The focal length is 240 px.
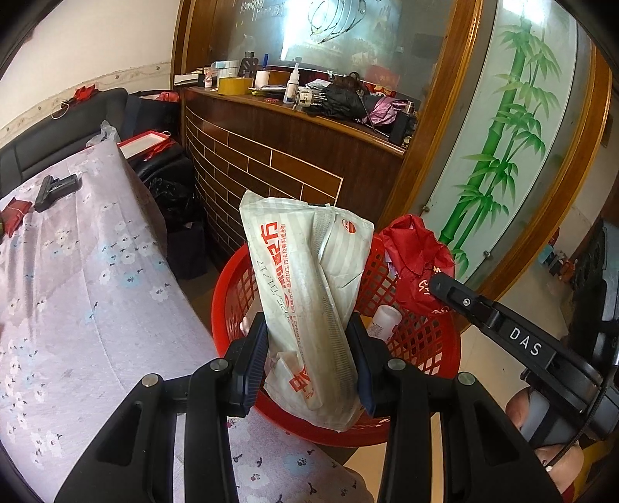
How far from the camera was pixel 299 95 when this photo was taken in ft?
1.324

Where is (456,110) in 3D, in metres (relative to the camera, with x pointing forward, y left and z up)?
(0.292, -0.254, 0.253)

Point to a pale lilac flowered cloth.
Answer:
(96, 294)

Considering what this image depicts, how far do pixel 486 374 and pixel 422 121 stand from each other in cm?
131.6

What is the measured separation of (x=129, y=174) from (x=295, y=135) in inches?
14.70

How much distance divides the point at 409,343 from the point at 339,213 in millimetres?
182

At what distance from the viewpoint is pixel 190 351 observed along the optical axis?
16.4 cm

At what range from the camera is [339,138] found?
435mm

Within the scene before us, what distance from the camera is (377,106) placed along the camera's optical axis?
0.399 m

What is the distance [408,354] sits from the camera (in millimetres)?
219

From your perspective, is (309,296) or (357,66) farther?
(357,66)

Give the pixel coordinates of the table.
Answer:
(77, 278)

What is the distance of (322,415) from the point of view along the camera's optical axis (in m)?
0.084

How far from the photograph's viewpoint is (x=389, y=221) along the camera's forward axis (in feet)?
1.511

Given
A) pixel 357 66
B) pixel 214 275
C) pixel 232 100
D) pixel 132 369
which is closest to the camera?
pixel 132 369

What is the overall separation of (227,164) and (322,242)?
725 mm

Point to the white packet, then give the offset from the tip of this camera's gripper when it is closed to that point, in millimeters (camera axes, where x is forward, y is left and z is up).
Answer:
(309, 286), offset (-40, -1, 24)

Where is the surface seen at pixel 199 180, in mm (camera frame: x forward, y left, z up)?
(931, 480, 341)

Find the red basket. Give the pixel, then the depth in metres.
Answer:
[433,340], 0.195 metres

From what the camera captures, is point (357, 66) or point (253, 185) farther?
point (253, 185)

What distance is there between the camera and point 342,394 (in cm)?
8.4
